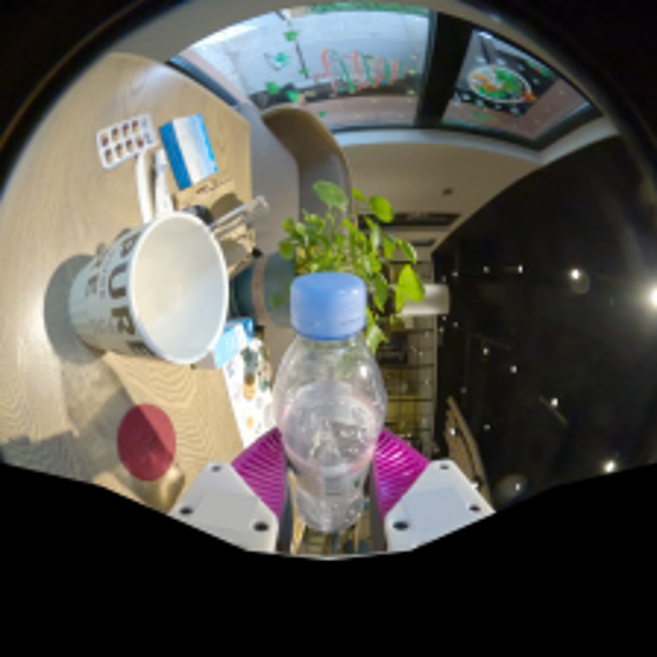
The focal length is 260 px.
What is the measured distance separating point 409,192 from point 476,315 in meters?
2.671

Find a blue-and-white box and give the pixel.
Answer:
(189, 148)

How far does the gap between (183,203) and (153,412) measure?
0.253 m

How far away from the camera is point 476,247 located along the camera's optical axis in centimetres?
356.8

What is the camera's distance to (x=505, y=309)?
2.938 metres

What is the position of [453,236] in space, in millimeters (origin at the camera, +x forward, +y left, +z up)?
(4202, -2309, 1709)

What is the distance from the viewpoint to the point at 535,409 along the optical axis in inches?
85.71

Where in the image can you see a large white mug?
(162, 288)

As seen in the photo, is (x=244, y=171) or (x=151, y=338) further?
(x=244, y=171)

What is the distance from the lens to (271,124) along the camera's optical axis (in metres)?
0.841

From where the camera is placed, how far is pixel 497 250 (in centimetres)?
293.6

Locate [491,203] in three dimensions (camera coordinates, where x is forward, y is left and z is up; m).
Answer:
(2.375, -1.959, 1.499)

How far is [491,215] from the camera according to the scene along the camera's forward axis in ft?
8.833

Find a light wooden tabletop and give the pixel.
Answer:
(60, 368)

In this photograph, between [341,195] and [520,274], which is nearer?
[341,195]

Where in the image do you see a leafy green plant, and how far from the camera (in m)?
(353, 241), 0.331 m

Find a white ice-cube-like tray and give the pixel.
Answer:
[124,142]

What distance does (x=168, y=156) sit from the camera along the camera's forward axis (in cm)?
21.2

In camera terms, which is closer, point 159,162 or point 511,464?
point 159,162

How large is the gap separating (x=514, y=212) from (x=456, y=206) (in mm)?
812

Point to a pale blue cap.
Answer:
[329, 306]

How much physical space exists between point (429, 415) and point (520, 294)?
15.421 feet

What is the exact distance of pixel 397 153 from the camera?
1.477 meters
